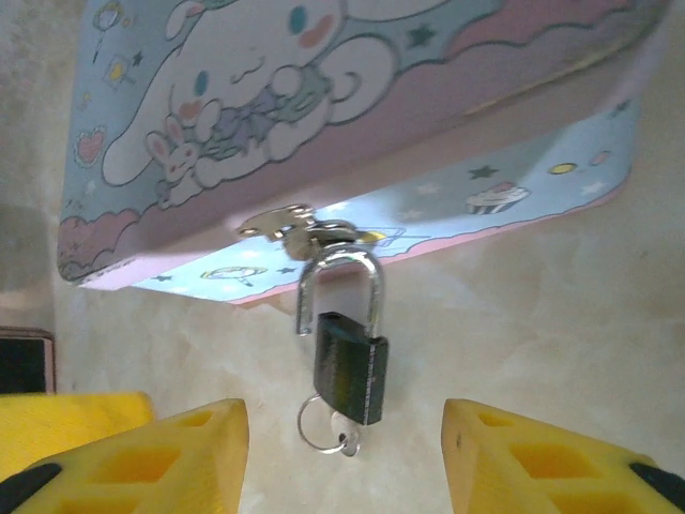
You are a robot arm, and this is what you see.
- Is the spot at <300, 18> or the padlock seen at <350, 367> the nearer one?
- The spot at <300, 18>
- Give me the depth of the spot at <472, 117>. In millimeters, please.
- 75 mm
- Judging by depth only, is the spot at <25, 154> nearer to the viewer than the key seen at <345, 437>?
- No
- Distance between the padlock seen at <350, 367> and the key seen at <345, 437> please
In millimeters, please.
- 35 mm
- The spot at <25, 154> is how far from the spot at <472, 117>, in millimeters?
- 434 mm
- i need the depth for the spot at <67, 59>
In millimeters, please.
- 367 mm
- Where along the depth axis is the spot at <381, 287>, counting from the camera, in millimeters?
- 129 mm
